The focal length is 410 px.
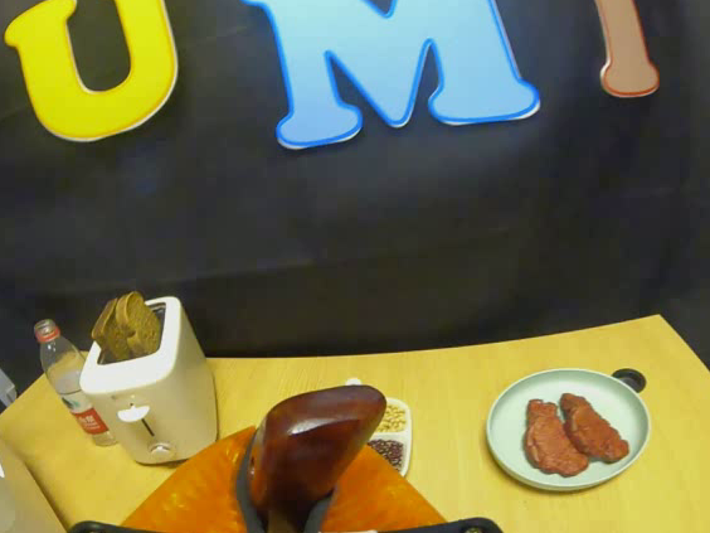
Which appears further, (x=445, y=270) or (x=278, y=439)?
(x=445, y=270)

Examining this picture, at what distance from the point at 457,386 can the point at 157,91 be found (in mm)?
629

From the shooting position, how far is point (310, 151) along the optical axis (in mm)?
521

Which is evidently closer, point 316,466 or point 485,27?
point 316,466

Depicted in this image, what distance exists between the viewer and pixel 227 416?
20.28 inches

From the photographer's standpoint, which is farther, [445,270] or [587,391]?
[445,270]

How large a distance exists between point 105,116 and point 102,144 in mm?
51

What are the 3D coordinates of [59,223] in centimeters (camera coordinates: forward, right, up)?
(56.2, -50.1, 8.2)

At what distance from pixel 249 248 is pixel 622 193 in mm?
587

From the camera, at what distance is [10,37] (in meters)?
0.412

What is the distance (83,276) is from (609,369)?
33.67 inches

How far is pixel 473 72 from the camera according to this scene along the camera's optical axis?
1.546 feet

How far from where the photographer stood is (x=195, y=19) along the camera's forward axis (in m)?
0.448

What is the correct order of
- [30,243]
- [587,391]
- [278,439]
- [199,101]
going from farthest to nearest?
[30,243], [199,101], [587,391], [278,439]

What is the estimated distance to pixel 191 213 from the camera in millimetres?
559

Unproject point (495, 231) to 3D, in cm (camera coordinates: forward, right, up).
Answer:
(55.6, 20.2, 5.5)

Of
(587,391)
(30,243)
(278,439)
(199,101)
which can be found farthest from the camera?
(30,243)

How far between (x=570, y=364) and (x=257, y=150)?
55.1 cm

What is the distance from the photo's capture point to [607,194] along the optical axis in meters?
0.529

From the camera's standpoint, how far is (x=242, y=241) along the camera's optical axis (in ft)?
1.880

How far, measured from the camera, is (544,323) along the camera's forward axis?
0.613 metres

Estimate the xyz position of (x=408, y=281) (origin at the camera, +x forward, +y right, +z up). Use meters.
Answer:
(0.589, 0.078, -0.025)

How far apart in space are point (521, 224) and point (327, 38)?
0.392m
